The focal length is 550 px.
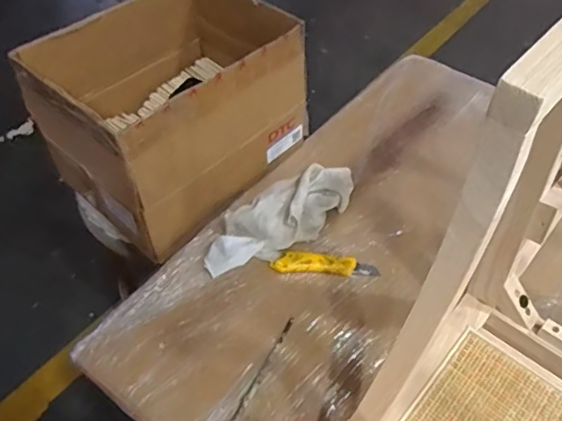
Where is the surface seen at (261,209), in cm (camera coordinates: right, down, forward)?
(-3.2, -0.1, 89.9)

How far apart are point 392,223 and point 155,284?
423 mm

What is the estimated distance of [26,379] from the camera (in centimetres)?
153.2

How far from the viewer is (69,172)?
99.4 cm

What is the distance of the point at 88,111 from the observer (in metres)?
0.770

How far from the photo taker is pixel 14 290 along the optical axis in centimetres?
178.0

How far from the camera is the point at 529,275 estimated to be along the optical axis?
2.924 feet

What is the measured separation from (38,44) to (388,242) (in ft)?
2.147

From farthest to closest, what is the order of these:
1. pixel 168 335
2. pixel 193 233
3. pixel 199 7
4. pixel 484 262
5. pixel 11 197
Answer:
pixel 11 197, pixel 199 7, pixel 193 233, pixel 168 335, pixel 484 262

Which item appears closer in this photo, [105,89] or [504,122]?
[504,122]

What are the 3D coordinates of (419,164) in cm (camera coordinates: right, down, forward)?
(26.7, -8.6, 105.9)

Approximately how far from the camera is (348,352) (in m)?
0.794

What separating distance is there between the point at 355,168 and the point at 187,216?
0.334 m

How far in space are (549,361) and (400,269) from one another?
0.261 metres

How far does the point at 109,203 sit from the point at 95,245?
0.945 meters

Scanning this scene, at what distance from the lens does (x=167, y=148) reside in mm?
827

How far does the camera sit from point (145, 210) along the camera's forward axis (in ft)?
2.783

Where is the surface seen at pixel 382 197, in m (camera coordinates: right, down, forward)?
(0.187, -0.021, 1.004)

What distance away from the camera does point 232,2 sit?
3.584 feet

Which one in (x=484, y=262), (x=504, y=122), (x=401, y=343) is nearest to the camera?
(x=504, y=122)

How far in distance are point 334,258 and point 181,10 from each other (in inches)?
22.45

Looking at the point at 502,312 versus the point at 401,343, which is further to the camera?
the point at 502,312

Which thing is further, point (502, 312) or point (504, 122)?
point (502, 312)
